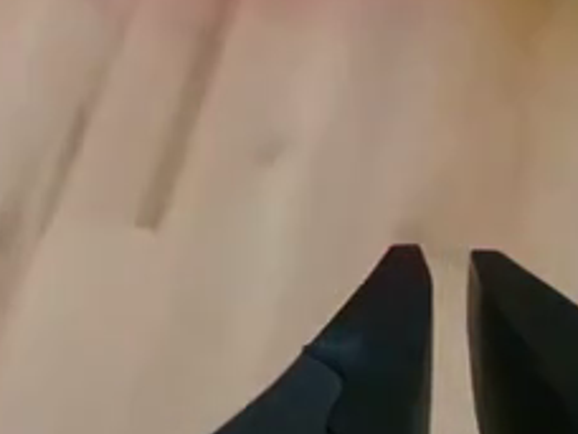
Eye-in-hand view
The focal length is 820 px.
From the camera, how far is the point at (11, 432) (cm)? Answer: 30.3 centimeters
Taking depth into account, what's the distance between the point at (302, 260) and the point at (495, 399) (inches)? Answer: 9.0 inches
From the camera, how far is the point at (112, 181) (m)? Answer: 0.332 meters
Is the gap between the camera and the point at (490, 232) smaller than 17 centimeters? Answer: no
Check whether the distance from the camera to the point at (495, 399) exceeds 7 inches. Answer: no
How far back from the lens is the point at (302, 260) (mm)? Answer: 316 millimeters
